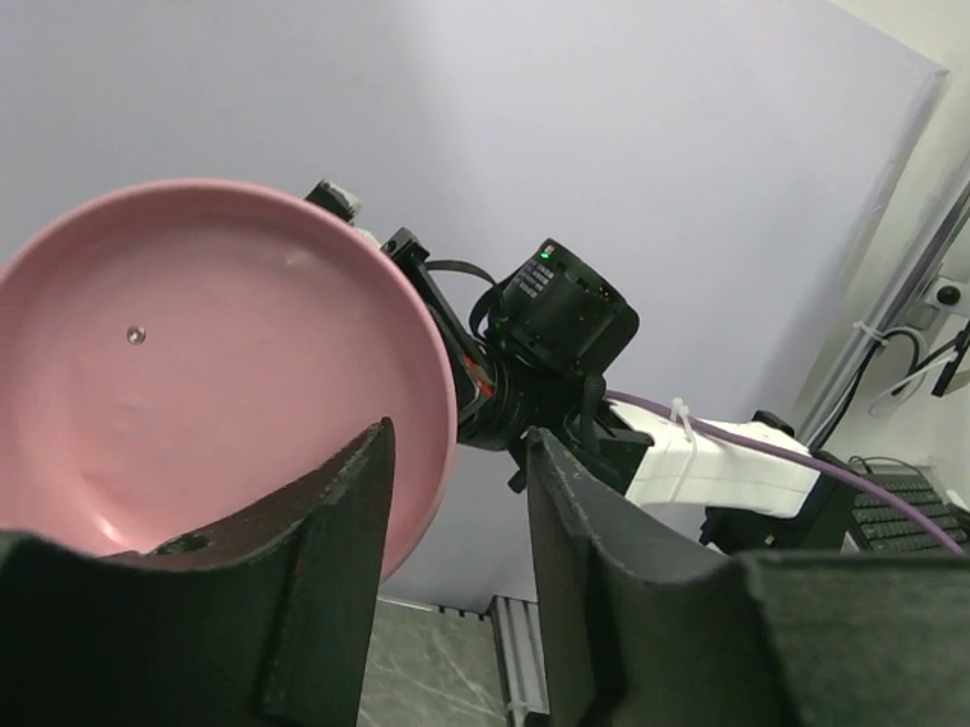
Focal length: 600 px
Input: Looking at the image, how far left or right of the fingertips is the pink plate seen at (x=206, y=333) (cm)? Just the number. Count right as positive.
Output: -5.9
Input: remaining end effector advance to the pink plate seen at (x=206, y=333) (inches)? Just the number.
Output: 0.5
